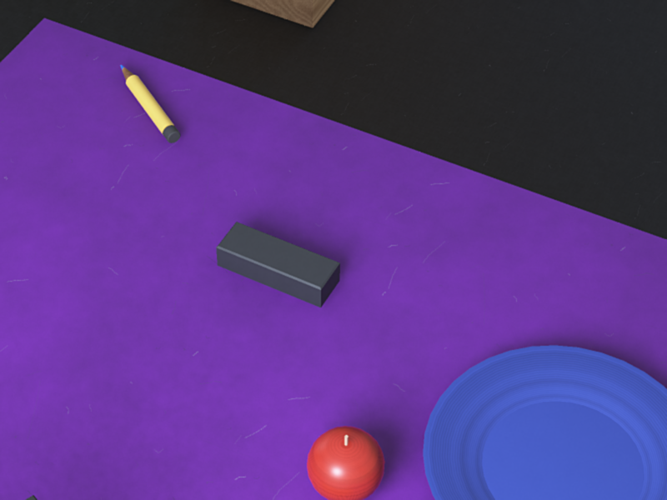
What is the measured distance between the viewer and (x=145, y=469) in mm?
1270

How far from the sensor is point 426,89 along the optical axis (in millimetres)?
2710

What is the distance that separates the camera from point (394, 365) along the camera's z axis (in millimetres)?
1342

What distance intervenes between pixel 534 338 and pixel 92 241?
40.7 cm

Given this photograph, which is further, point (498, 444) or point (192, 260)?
point (192, 260)

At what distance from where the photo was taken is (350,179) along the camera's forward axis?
149.0cm

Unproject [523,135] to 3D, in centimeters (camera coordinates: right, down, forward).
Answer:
(31.6, -19.1, 263.6)

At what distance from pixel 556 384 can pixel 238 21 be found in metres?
1.64

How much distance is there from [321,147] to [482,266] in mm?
210

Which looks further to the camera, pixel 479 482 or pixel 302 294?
pixel 302 294

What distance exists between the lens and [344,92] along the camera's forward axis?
270.3 cm

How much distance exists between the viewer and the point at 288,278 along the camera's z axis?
137.6 cm

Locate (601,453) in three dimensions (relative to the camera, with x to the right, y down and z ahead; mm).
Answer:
(216, 164, 1278)

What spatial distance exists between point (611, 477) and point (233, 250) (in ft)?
1.25

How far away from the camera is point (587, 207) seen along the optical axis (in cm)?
252.5

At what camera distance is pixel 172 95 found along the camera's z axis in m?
1.57

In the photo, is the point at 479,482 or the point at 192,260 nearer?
the point at 479,482

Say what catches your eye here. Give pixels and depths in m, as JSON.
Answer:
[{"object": "marker", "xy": [151, 106], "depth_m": 1.536}]
